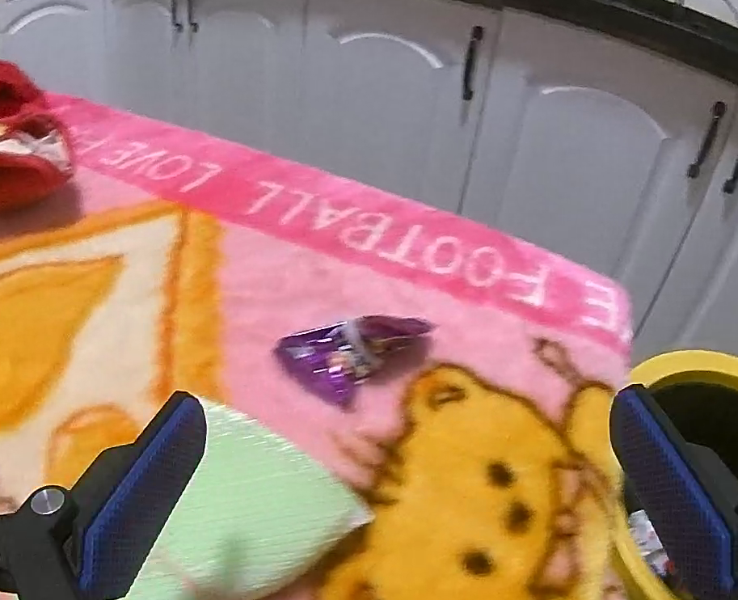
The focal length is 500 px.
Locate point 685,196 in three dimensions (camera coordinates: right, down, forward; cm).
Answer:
(48.3, -15.1, 64.1)

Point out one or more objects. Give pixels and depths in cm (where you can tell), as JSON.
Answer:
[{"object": "black counter", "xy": [723, 32]}, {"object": "blanket stand white cabinets", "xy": [564, 121], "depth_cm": 69.6}, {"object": "pink blanket", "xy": [443, 251], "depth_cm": 35.0}, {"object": "purple wrapper", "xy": [354, 356], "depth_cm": 25.0}, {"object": "pale green cloth", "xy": [241, 526], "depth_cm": 15.3}]

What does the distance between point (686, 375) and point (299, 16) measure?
903mm

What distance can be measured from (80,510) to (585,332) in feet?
0.961

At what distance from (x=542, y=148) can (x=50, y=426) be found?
759 millimetres

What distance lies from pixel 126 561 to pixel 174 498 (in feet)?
0.078

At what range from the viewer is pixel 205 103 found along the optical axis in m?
1.140

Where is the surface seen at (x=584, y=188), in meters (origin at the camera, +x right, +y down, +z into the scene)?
(0.347, -0.178, 0.735)

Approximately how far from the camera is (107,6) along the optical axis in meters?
1.160

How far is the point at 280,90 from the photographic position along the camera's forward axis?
98.5 cm

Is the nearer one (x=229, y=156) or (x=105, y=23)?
(x=229, y=156)

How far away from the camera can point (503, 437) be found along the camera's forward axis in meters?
0.230

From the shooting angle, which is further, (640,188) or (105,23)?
(105,23)

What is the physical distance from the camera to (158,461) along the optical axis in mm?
92

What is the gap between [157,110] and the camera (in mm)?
1268

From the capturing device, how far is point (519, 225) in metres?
0.841

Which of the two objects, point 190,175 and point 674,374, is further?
point 190,175

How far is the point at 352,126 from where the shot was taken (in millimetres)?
930
